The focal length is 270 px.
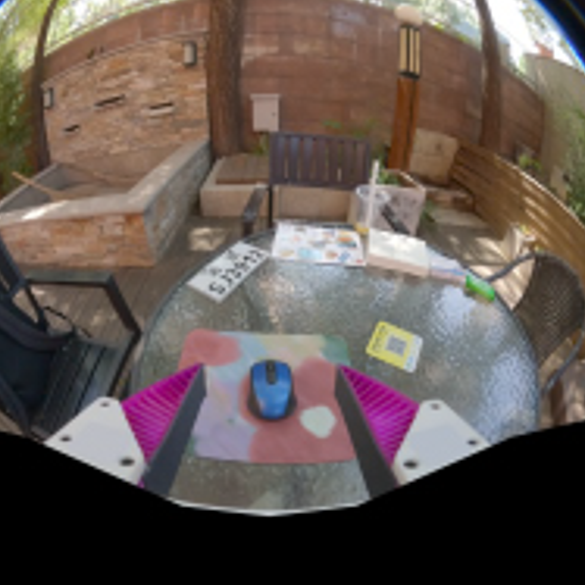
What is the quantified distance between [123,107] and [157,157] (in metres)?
0.854

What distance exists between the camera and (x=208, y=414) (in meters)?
0.329

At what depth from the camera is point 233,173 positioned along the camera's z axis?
2.269 meters

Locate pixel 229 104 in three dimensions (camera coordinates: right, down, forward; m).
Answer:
(-0.647, -2.032, 2.411)

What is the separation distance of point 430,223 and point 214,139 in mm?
2498

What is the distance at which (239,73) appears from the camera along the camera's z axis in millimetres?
2360

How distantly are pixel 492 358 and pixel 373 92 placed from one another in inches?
134.35

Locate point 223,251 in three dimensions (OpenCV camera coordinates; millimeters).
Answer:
(-153, -90, 594)

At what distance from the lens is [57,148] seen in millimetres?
2348

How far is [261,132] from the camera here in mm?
2882

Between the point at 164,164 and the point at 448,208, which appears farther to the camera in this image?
the point at 448,208

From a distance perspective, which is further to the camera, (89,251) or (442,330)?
(89,251)

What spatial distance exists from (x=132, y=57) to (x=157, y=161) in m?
1.469

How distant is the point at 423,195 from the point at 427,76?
7.592 feet

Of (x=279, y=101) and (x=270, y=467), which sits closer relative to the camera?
(x=270, y=467)

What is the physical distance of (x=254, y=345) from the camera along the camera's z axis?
42.0 centimetres

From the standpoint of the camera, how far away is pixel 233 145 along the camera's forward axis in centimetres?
278.6

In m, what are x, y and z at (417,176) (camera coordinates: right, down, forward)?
(1.671, -1.459, 3.077)

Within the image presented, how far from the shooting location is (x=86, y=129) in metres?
2.299

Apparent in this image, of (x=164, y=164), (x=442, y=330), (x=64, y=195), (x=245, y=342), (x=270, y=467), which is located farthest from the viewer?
(x=64, y=195)

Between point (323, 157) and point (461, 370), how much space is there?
1072 mm

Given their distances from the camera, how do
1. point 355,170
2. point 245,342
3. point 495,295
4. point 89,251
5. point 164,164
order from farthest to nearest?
point 164,164
point 89,251
point 355,170
point 495,295
point 245,342

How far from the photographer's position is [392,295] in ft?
1.727
